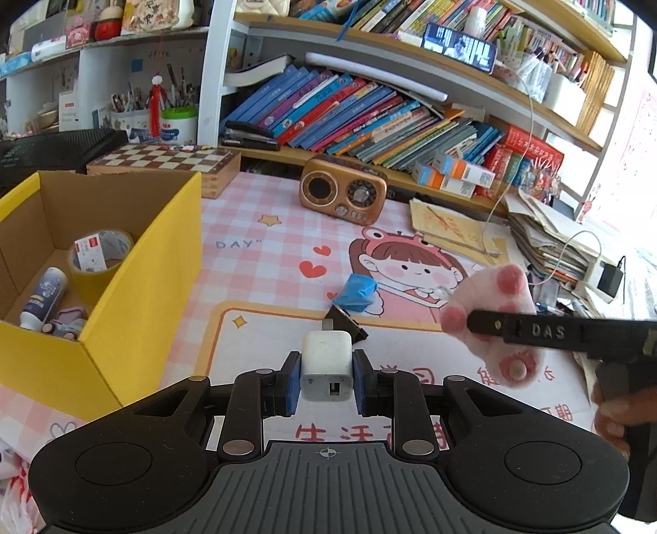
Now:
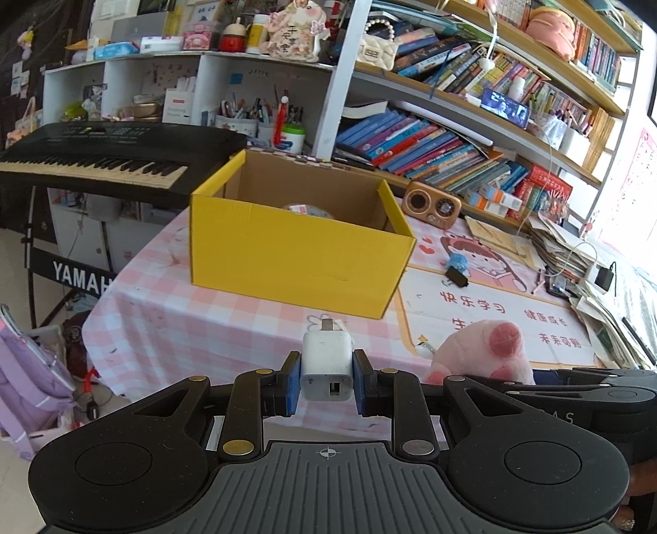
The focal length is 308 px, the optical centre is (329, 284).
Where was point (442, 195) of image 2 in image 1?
[356, 176]
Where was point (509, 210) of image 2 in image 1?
[478, 188]
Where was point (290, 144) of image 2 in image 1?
[176, 132]
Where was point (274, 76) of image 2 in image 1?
[174, 54]
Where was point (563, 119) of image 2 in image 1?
[546, 61]
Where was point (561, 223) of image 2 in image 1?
[550, 201]
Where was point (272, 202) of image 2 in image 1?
[79, 232]
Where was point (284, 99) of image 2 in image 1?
[158, 80]
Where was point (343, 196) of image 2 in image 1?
[148, 209]
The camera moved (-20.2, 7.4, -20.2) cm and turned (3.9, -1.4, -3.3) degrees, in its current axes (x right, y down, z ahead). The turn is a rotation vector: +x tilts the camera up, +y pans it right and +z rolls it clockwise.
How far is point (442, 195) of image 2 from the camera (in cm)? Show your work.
Match in image 1: (356, 176)
Lens distortion: too large to triangulate
Depth ≈ 65.3 cm
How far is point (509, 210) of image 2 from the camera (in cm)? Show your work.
Match in image 1: (478, 188)
Lens distortion: too large to triangulate
Depth ≈ 86.6 cm
